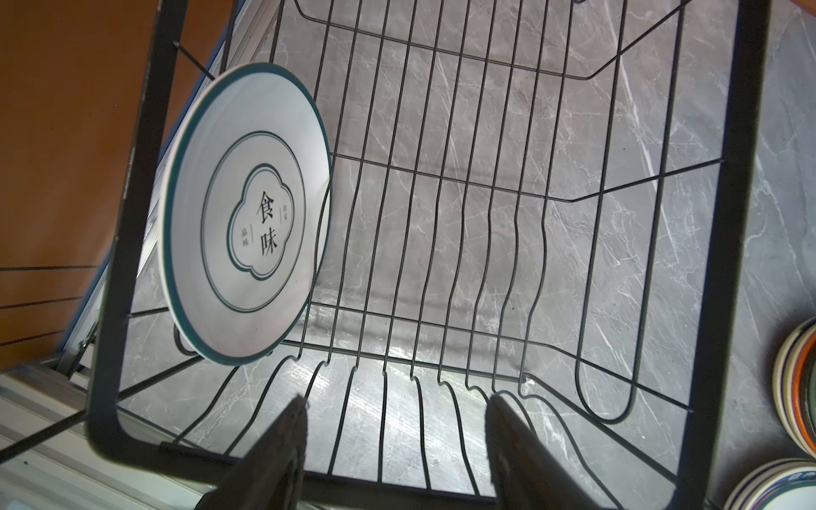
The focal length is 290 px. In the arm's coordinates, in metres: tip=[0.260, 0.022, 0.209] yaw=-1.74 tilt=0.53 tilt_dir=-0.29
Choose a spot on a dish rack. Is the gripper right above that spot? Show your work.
Dish rack: pixel (423, 360)
Spot straight below the gripper: (381, 316)
Gap right in the picture ≈ 0.044 m
Gap up in the picture ≈ -0.043 m
Picture right, in the arm's axes = (cos(yaw), sin(yaw)) = (cos(-1.74), sin(-1.74)) = (-0.168, -0.986)
Picture up, in the arm's axes = (-sin(yaw), cos(yaw)) = (0.986, -0.168)
Move = gap right × picture right + gap up × picture up = 0.044 × (-0.168, -0.986) + (-0.043) × (0.986, -0.168) = (-0.050, -0.036) m
New position = tip + move = (0.260, 0.022) + (-0.050, -0.036) = (0.210, -0.014) m
Length of the move = √((-0.050)² + (-0.036)²) = 0.062 m
Lined up (within 0.02 m)? 0.062 ≥ 0.02, so no
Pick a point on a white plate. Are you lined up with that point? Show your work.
White plate: pixel (247, 177)
Spot straight below the gripper: (381, 316)
Gap right in the picture ≈ -0.087 m
Gap up in the picture ≈ 0.100 m
Picture right, in the arm's axes = (cos(yaw), sin(yaw)) = (cos(-1.74), sin(-1.74)) = (-0.168, -0.986)
Picture up, in the arm's axes = (-sin(yaw), cos(yaw)) = (0.986, -0.168)
Move = gap right × picture right + gap up × picture up = -0.087 × (-0.168, -0.986) + 0.100 × (0.986, -0.168) = (0.113, 0.069) m
New position = tip + move = (0.260, 0.022) + (0.113, 0.069) = (0.373, 0.091) m
Length of the move = √(0.113² + 0.069²) = 0.132 m
Lined up (within 0.02 m)? 0.132 ≥ 0.02, so no
